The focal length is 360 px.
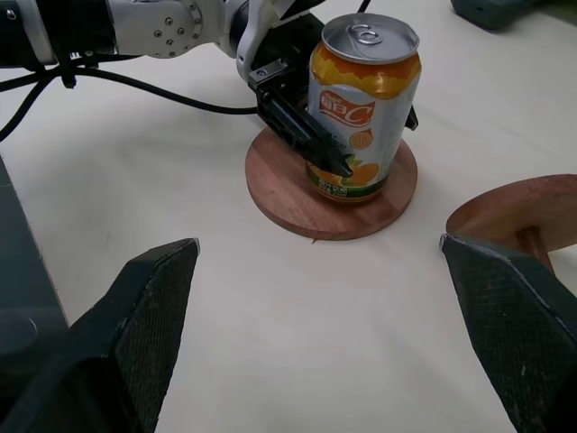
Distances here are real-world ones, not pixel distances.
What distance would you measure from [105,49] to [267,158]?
140 mm

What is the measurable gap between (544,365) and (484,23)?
0.505 m

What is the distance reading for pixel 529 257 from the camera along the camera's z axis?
0.075 meters

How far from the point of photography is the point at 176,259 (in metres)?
0.084

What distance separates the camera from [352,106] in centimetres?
20.0

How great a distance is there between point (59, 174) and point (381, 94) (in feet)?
0.887

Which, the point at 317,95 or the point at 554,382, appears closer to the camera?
the point at 554,382

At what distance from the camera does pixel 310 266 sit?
247mm

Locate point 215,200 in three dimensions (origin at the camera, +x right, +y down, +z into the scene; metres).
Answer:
(-0.054, -0.012, 0.282)

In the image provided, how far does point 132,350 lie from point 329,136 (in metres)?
0.183

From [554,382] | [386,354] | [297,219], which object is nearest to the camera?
[554,382]

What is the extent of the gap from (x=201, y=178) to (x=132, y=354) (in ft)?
0.803

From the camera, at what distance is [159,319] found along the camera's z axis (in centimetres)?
7.3

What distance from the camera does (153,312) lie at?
70 millimetres

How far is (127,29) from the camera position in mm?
242

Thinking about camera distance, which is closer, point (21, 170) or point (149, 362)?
point (149, 362)

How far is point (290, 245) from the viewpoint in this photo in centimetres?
25.7

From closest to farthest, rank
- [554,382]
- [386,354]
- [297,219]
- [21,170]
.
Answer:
[554,382] < [386,354] < [297,219] < [21,170]

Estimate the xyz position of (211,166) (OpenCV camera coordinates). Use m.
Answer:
(-0.062, -0.042, 0.303)

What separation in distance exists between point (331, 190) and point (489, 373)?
0.189 meters

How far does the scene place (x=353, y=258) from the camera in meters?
0.250

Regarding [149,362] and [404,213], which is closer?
[149,362]

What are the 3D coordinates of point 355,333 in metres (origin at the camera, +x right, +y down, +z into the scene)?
(0.044, 0.072, 0.217)
